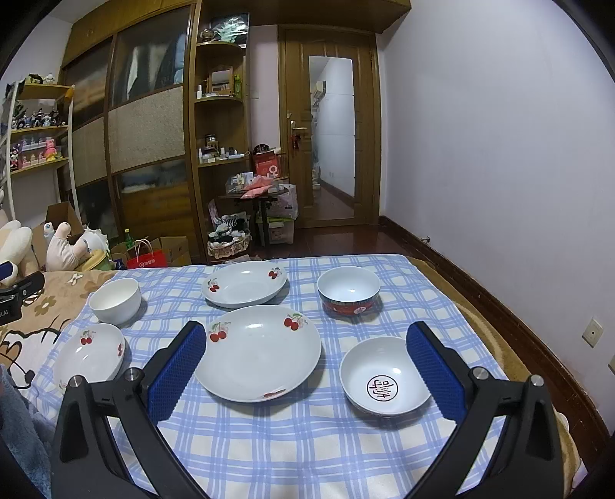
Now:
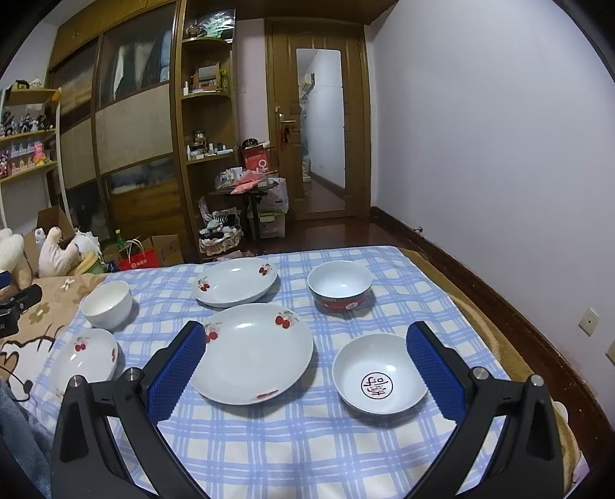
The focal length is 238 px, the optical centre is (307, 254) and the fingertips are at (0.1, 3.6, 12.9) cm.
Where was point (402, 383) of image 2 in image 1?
[407, 386]
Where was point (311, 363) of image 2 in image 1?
[318, 365]
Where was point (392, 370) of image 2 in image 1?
[397, 373]
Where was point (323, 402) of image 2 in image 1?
[329, 403]
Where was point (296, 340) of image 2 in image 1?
[304, 342]
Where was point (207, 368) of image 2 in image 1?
[215, 366]
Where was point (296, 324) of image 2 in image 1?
[305, 326]
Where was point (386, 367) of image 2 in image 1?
[392, 370]
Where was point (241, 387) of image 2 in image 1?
[248, 385]
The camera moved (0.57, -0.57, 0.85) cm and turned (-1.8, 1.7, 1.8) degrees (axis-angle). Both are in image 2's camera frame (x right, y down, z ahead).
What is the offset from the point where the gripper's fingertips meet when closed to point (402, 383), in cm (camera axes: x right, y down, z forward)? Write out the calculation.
Same point in image 1: (407, 386)
Lens distortion: too large to triangulate
Depth: about 24.5 cm
Right of the camera: about 11.7 cm
Down from the camera: about 15.9 cm
From the fingertips = (right, down, depth) - fingertips = (11.7, 15.9, 24.5) - (0.1, 3.6, 12.9) = (11.6, 12.3, 11.6) cm
Between the fingers? no
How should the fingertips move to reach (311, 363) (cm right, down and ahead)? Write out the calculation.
Same point in image 1: (318, 365)
Lens distortion: small
Without the rotation = (318, 365) rotated by (1.8, -1.7, -1.8) degrees = (314, 356)
Parallax in y = 356 - 363 = -7 px, too small to triangulate
Depth: about 30.0 cm
Right of the camera: about 0.6 cm
Down from the camera: about 14.9 cm
From the fingertips = (right, down, depth) - fingertips = (0.6, 14.9, 30.0) - (0.1, 3.6, 12.9) = (0.5, 11.3, 17.1) cm
Between the fingers? no
